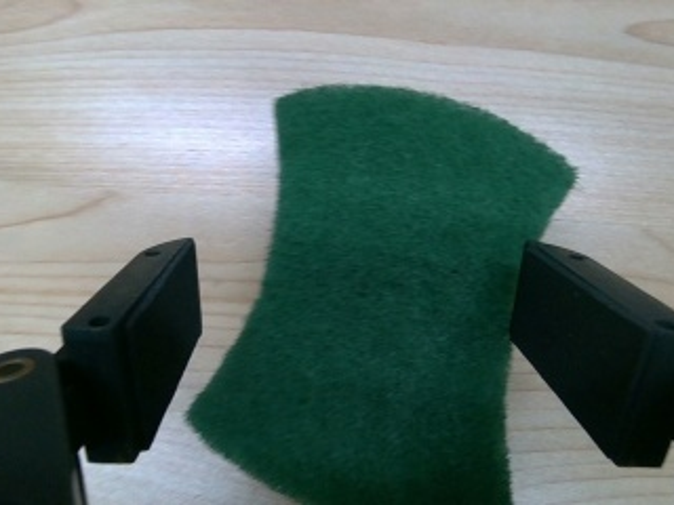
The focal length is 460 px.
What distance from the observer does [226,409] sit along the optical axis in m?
0.11

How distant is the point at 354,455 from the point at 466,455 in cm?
2.4

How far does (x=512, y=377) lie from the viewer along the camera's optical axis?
0.13 metres

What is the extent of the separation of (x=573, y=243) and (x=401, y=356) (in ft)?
0.23

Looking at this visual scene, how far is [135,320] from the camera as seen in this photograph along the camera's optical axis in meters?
0.07

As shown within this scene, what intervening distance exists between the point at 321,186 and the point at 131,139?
0.07 m

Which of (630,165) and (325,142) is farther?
(630,165)

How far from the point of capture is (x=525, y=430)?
131 millimetres

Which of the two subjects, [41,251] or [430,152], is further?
[41,251]

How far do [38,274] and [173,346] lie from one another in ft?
0.25

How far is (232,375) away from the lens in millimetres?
102

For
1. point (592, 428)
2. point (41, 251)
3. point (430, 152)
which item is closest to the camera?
point (592, 428)

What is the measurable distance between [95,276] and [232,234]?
0.04 m

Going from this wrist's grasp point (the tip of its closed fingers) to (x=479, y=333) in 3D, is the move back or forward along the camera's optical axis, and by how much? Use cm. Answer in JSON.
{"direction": "back", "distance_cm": 1.7}

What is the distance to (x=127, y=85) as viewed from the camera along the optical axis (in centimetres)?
14.1

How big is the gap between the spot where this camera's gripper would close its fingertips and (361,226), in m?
0.01

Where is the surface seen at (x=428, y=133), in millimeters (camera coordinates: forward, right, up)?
(102, 20, 26)

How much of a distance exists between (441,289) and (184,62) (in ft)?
0.35

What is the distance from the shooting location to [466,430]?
9.8 cm

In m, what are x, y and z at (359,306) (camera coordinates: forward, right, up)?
(0.102, 0.005, -0.012)

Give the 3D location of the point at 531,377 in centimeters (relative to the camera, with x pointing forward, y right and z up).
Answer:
(13.3, 5.6, -3.6)

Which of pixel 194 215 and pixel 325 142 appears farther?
pixel 194 215

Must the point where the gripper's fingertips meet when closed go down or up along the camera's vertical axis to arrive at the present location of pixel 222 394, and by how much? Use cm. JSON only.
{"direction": "down", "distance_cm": 2.5}

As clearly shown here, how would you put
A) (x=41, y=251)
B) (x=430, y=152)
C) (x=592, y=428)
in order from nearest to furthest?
1. (x=592, y=428)
2. (x=430, y=152)
3. (x=41, y=251)

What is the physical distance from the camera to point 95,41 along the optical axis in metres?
0.14

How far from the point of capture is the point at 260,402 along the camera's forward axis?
103 mm

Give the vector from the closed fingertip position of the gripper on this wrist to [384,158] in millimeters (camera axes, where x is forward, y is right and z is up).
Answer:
(4, 8, 32)
